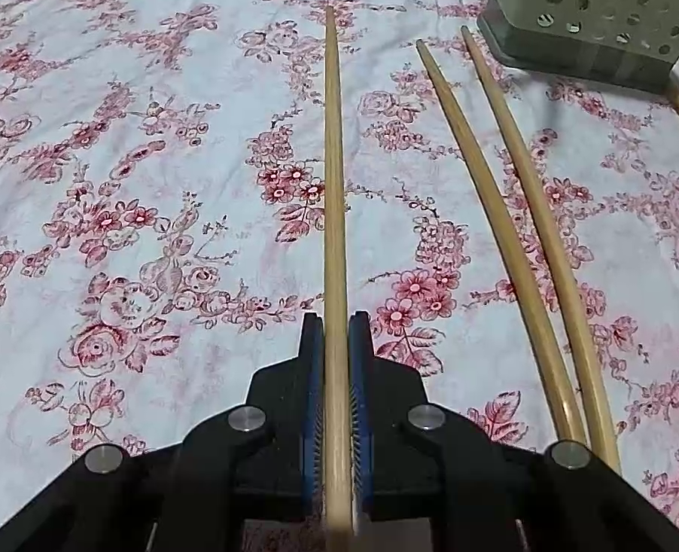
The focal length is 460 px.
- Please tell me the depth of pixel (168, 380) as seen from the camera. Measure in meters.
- 0.125 m.
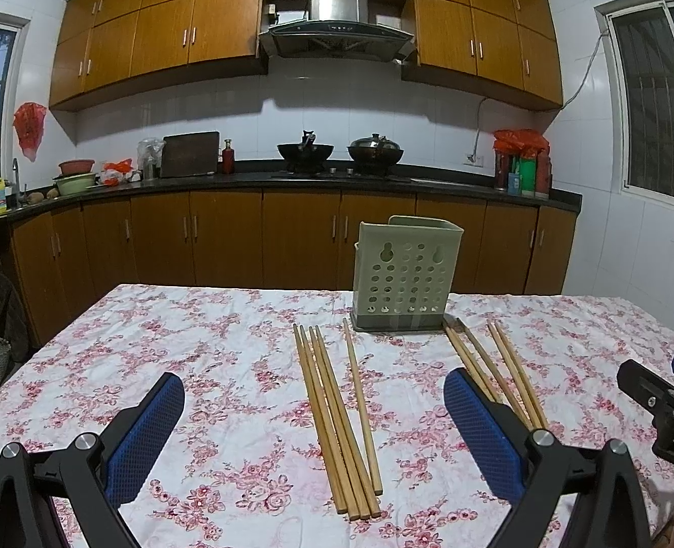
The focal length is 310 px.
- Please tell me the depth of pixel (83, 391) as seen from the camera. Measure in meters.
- 0.233 m.
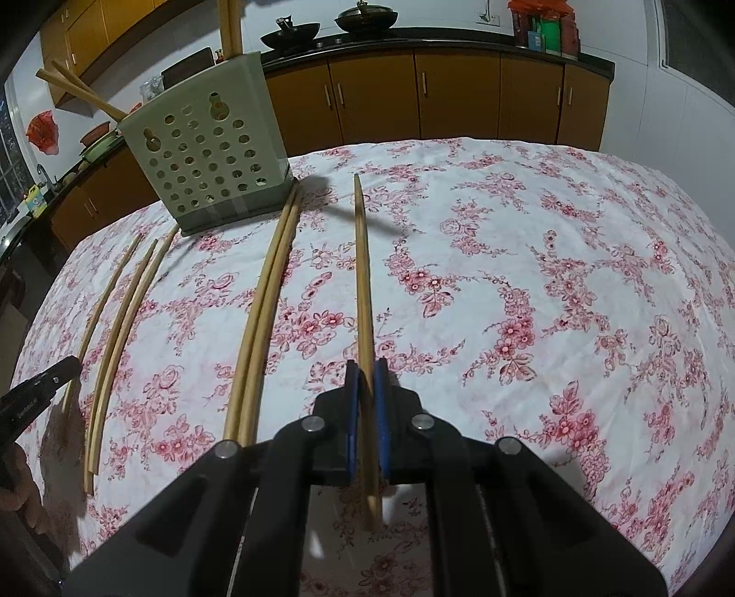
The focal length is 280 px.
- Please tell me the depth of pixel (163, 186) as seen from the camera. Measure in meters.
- 0.201 m.
